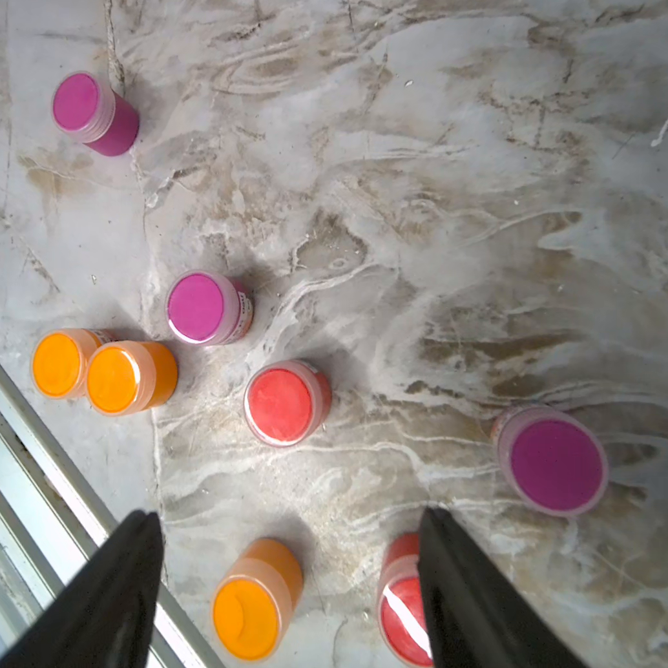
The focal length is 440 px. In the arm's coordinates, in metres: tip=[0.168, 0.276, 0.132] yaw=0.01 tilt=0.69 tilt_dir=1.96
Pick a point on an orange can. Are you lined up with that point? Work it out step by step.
Orange can: at (258, 594)
Going straight down, the gripper lands at: (365, 440)
Gap right in the picture ≈ -0.042 m
Gap up in the picture ≈ -0.055 m
Picture right, in the arm's axes = (cos(yaw), sin(yaw)) = (cos(0.01), sin(0.01)) = (1.000, 0.010)
Picture up, in the arm's axes = (-sin(yaw), cos(yaw)) = (-0.010, 1.000)
Move = gap right · picture right + gap up · picture up = -0.042 · (1.000, 0.010) + (-0.055) · (-0.010, 1.000) = (-0.041, -0.055) m
New position = tip + move = (0.168, 0.276) + (-0.041, -0.055) = (0.127, 0.221) m
Distance to move = √((-0.041)² + (-0.055)²) = 0.069 m
Lined up (within 0.02 m)? 0.069 ≥ 0.02, so no
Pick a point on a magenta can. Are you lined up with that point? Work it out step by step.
Magenta can: at (94, 115)
Going straight down, the gripper lands at: (365, 440)
Gap right in the picture ≈ -0.132 m
Gap up in the picture ≈ 0.152 m
Picture right, in the arm's axes = (cos(yaw), sin(yaw)) = (cos(0.01), sin(0.01)) = (1.000, 0.010)
Picture up, in the arm's axes = (-sin(yaw), cos(yaw)) = (-0.010, 1.000)
Move = gap right · picture right + gap up · picture up = -0.132 · (1.000, 0.010) + 0.152 · (-0.010, 1.000) = (-0.134, 0.151) m
New position = tip + move = (0.168, 0.276) + (-0.134, 0.151) = (0.034, 0.427) m
Distance to move = √((-0.134)² + 0.151²) = 0.202 m
Lined up (within 0.02 m)? 0.202 ≥ 0.02, so no
